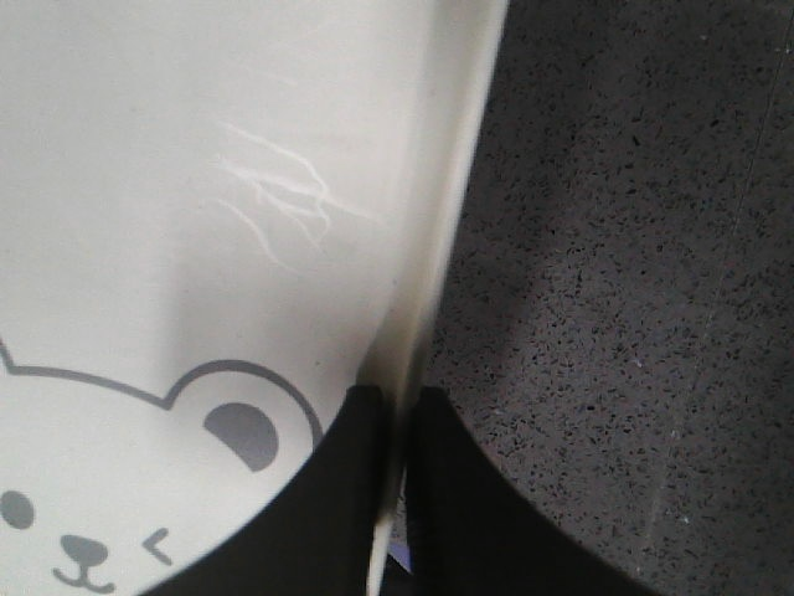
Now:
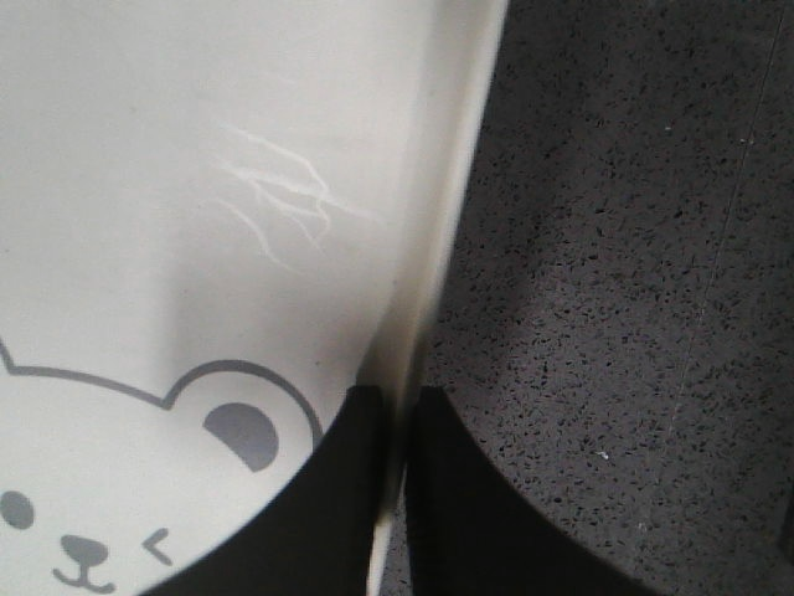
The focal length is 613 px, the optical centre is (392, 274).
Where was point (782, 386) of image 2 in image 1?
out of view
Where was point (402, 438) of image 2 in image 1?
on the gripper
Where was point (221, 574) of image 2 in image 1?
on the gripper
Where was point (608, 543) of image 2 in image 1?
[641, 449]
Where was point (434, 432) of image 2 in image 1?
on the gripper
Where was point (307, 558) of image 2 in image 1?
on the gripper
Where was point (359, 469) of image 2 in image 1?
on the gripper
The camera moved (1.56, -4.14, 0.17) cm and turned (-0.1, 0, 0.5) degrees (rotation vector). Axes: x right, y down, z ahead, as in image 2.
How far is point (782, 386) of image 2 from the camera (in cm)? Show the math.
Same point in image 1: out of view, so can't triangulate
Depth by eye ≈ 26.3 cm
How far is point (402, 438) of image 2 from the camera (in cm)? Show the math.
Same point in image 1: it moves with the camera, so can't triangulate
Depth by eye ≈ 11.5 cm
